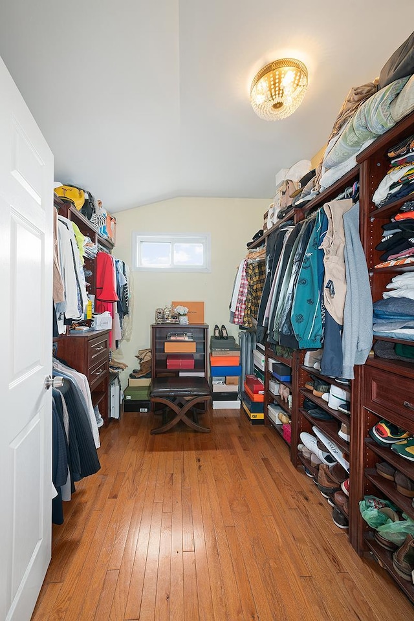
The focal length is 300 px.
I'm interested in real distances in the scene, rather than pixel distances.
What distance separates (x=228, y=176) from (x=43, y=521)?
10.6ft

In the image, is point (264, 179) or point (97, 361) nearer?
point (97, 361)

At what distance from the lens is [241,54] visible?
5.72ft

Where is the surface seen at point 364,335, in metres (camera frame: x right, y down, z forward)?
(0.72, 0.11, 1.39)

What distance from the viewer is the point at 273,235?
2.59 meters

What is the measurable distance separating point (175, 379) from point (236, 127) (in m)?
2.38

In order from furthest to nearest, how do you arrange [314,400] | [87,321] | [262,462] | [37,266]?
[87,321]
[262,462]
[314,400]
[37,266]

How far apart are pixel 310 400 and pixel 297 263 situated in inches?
39.1

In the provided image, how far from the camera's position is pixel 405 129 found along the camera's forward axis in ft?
3.93

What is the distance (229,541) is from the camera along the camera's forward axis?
1.55 m

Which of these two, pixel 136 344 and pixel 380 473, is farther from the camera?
pixel 136 344

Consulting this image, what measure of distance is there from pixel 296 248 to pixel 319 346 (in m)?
0.68

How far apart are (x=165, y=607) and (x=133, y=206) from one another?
3677 mm

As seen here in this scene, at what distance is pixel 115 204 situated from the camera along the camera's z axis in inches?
140

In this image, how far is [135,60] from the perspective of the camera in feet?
5.64

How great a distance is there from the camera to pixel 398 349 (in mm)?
1348

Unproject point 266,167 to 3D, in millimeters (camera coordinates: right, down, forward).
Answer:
(609, -1451, 3084)

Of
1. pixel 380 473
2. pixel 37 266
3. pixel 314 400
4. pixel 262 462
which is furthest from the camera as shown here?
pixel 262 462

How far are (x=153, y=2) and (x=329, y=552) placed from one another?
9.06 ft

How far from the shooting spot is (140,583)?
130cm

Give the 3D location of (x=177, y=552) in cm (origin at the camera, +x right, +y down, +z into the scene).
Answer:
(-14, 118, 147)

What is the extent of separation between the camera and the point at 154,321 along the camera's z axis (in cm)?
388

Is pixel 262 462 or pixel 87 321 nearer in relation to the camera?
pixel 262 462
